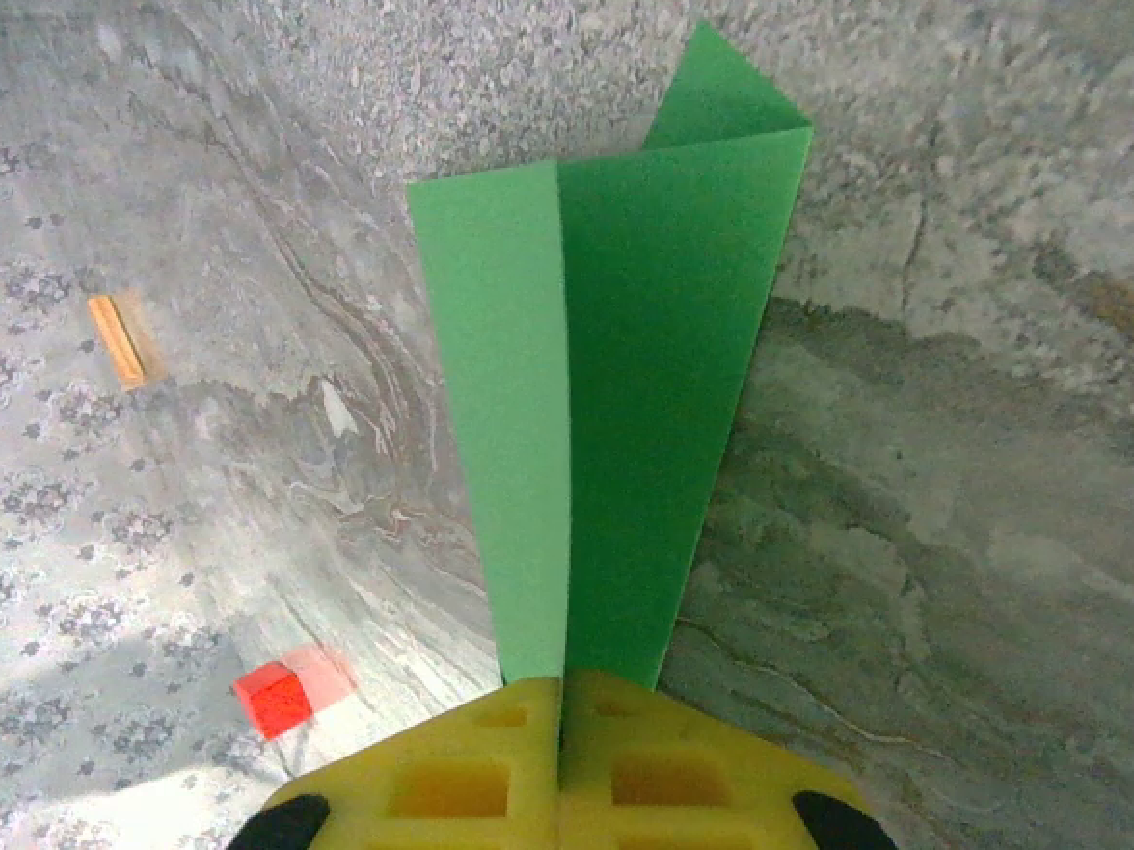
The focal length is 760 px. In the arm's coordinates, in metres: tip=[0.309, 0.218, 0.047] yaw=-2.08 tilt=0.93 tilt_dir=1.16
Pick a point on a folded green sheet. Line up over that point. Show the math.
Folded green sheet: at (608, 407)
Spot straight below the gripper: (733, 601)
Offset right in the picture ≈ -0.022 m
Offset up in the picture ≈ 0.025 m
Picture right, in the arm's axes = (cos(yaw), sin(yaw)) = (cos(-2.08), sin(-2.08)) = (-0.487, -0.873)
Picture up, in the arm's axes = (-sin(yaw), cos(yaw)) = (0.873, -0.487)
Move = offset right × picture right + offset up × picture up = -0.022 × (-0.487, -0.873) + 0.025 × (0.873, -0.487) = (0.033, 0.007) m
New position = tip + move = (0.309, 0.218) + (0.033, 0.007) = (0.342, 0.225) m
Distance to move = √(0.033² + 0.007²) = 0.034 m
Lined up to begin with (within 0.02 m)? 0.034 ≥ 0.02, so no
